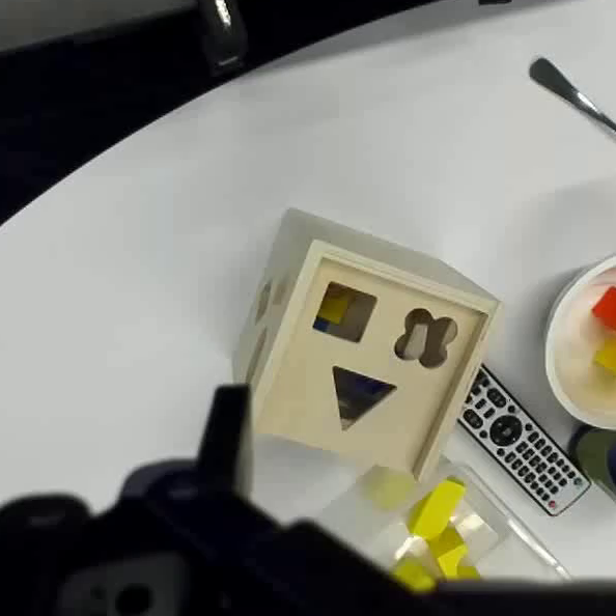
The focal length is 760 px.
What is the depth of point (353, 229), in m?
0.616
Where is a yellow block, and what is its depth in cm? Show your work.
Pixel: (432, 510)
Opposite edges: (413, 533), (462, 484)
Size in pixels = √((462 − 413)² + (533 − 484)²) = 69 px
Real size ≈ 6.2 cm
Distance from the camera = focal length × real size / size in pixels = 760 × 6.2 / 69 = 68.3 cm
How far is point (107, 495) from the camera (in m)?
0.655
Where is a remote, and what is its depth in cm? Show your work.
Pixel: (497, 420)
Opposite edges: (498, 462), (538, 424)
Size in pixels = √((538 − 498)² + (462 − 424)²) = 55 px
Real size ≈ 4.9 cm
Distance from the camera = focal length × real size / size in pixels = 760 × 4.9 / 55 = 67.7 cm
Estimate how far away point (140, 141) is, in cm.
57.3
